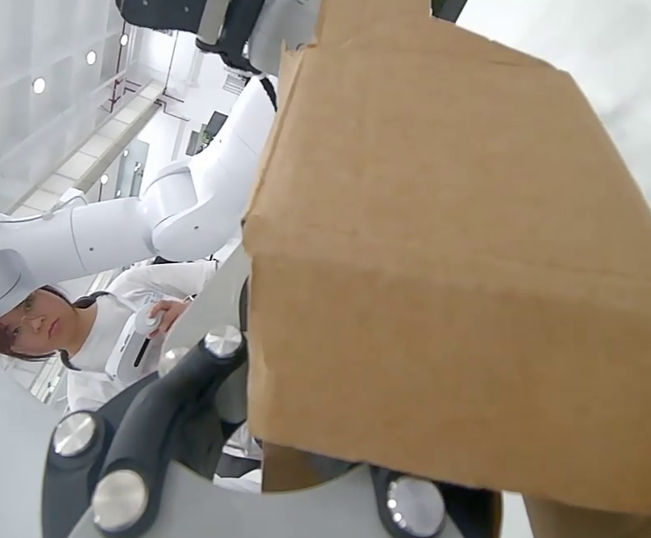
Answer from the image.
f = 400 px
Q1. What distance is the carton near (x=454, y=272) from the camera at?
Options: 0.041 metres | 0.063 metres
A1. 0.063 metres

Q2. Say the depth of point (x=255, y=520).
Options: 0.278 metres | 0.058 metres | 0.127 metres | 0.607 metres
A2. 0.058 metres

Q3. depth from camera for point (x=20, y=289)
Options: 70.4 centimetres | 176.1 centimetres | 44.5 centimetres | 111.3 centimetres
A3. 44.5 centimetres

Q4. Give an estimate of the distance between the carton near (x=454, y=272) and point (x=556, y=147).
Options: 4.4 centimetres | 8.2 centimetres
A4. 4.4 centimetres

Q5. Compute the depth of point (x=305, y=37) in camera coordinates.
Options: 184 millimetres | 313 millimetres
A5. 184 millimetres

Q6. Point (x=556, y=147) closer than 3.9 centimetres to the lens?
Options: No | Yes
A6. No

